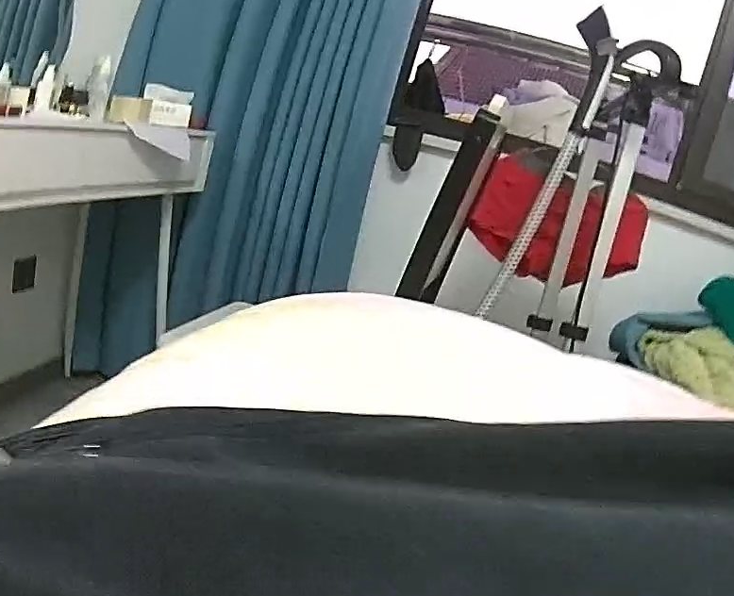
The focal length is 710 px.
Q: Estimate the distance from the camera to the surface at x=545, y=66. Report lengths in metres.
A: 2.02
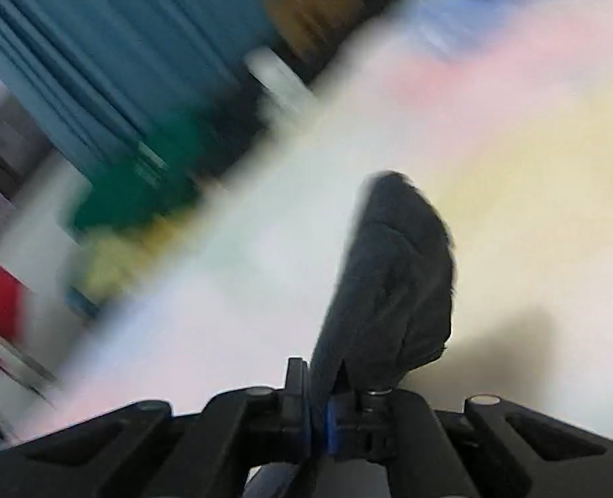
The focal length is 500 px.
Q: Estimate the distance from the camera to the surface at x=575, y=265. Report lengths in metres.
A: 0.27
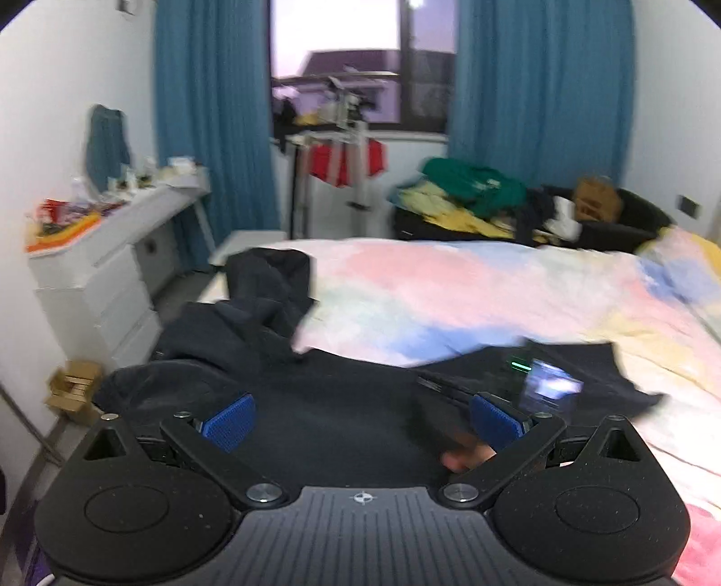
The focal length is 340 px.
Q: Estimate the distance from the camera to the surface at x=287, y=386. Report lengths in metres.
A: 0.53
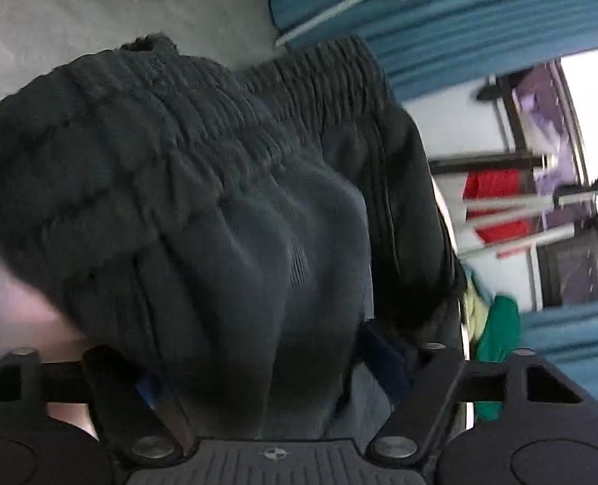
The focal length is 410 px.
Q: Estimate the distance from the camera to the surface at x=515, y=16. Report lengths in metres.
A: 1.46
